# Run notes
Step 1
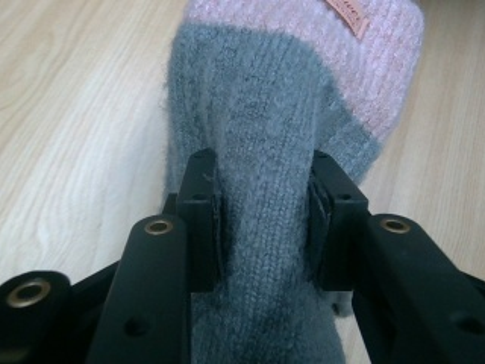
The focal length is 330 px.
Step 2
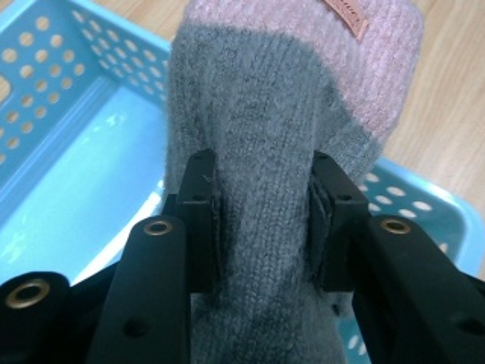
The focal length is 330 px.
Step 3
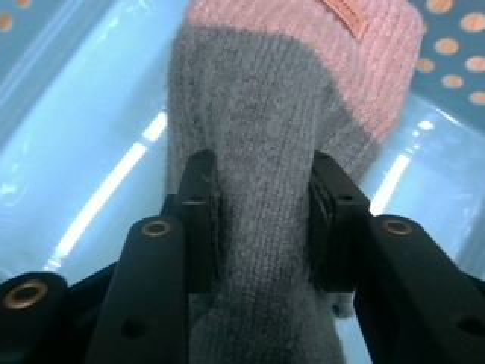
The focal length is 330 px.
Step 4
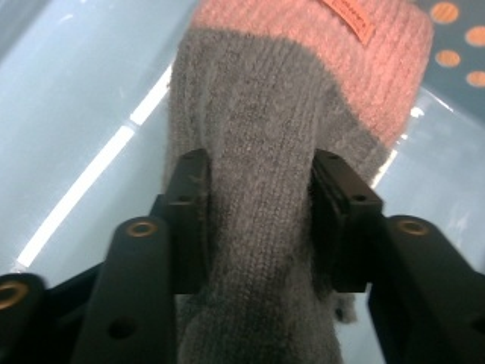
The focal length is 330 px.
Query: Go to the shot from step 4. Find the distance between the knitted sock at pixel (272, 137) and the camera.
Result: 95 millimeters
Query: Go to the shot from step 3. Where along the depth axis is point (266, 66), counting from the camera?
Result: 99 millimeters
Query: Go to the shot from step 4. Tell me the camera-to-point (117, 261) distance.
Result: 63 millimeters
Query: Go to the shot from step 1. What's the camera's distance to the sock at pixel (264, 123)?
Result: 93 millimeters
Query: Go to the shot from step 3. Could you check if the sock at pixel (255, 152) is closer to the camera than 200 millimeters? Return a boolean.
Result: true
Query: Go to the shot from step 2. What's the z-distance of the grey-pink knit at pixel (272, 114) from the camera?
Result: 94 millimeters
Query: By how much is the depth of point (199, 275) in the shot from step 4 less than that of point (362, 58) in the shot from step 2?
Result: 36 millimeters
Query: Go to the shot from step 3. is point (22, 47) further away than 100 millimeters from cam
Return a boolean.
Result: true
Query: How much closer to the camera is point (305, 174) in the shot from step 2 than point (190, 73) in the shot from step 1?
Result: 29 millimeters
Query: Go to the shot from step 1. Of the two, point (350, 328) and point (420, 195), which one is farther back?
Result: point (420, 195)
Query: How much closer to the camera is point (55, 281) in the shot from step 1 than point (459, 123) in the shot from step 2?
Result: 206 millimeters
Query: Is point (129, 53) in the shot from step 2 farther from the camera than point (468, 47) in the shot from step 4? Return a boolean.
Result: true
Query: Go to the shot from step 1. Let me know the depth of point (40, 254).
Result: 193 millimeters
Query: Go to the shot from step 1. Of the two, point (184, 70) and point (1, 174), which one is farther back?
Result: point (1, 174)
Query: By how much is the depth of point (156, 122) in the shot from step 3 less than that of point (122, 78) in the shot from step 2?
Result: 90 millimeters
